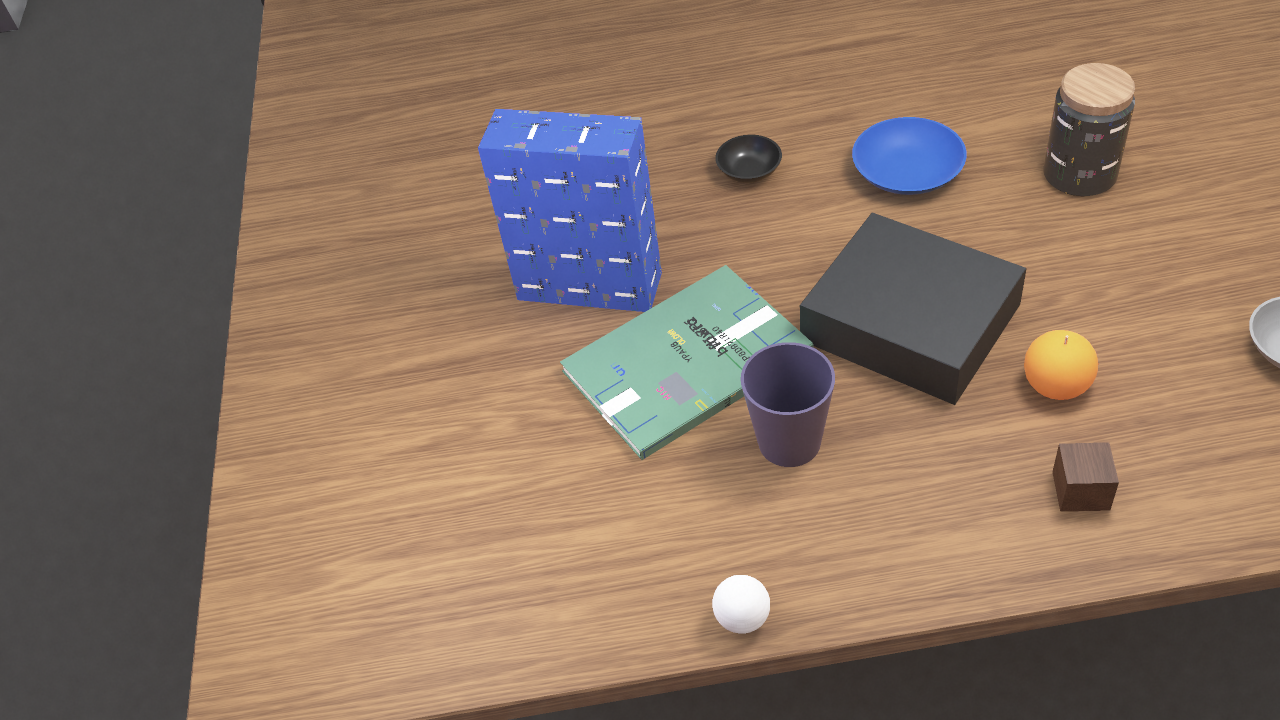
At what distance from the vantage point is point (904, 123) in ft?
4.936

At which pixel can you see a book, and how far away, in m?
(678,360), 1.317 m

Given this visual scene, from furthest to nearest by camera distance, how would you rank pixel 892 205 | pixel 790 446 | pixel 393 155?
pixel 393 155
pixel 892 205
pixel 790 446

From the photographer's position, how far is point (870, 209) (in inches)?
57.17

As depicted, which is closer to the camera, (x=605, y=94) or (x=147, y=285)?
(x=605, y=94)

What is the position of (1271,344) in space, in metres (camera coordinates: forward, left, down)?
(1.264, -0.621, -0.015)

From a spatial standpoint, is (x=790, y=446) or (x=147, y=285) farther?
(x=147, y=285)

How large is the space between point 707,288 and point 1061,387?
1.243 feet

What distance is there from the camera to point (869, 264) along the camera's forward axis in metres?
1.320

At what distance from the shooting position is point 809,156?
1.521 meters

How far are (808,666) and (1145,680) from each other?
844mm

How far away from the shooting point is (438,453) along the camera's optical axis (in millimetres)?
1291

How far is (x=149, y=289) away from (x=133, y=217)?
22.8 cm

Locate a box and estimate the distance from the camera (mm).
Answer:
[573,207], 1287 mm

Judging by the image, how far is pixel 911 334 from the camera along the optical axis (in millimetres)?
1253

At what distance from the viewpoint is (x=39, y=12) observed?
3156mm

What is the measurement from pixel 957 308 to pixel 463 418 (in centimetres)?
50.9

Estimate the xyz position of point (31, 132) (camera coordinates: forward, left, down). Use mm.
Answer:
(2837, 1343, -502)

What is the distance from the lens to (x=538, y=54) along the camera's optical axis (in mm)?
1709
